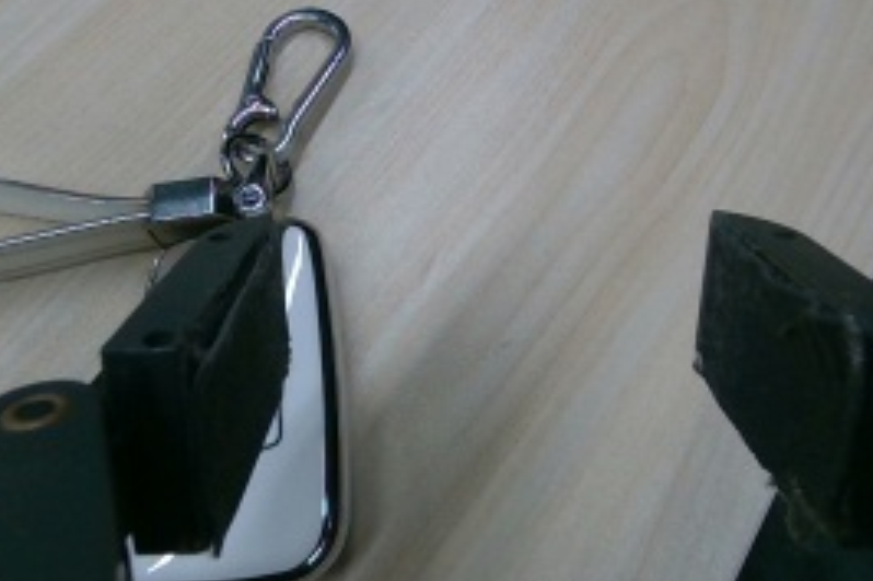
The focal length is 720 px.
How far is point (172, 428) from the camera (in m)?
0.066
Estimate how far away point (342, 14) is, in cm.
18.2
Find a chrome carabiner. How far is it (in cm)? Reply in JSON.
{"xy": [247, 142], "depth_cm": 15.8}
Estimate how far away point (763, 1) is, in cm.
18.7
